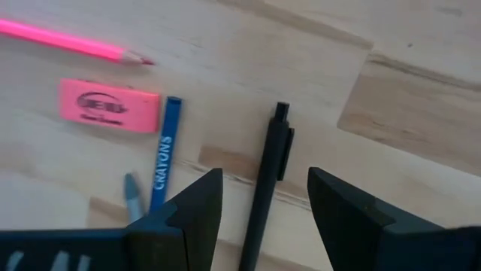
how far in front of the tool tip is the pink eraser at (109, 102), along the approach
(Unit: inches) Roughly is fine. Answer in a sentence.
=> Only counting the approach direction, the pink eraser at (109, 102) is forward of the fingertip plane by 1 inch.
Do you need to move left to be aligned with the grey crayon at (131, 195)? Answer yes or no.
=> yes
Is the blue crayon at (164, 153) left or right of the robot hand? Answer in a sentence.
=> Horizontally, the blue crayon at (164, 153) is offset from the gripper to the left.
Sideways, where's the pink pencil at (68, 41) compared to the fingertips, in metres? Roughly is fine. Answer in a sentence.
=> Measured sideways from the fingers, the position of the pink pencil at (68, 41) is 0.10 metres to the left.
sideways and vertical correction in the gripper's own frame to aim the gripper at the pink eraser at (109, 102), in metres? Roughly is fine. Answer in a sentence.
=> To center the pink eraser at (109, 102) on the tool axis, the gripper moves 0.08 metres to the left and 0.03 metres up.
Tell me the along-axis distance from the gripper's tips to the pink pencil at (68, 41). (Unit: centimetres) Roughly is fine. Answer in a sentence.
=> The approach-axis offset between the TCP and the pink pencil at (68, 41) is 3 centimetres.
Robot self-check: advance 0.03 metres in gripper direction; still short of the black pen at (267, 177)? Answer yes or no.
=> no
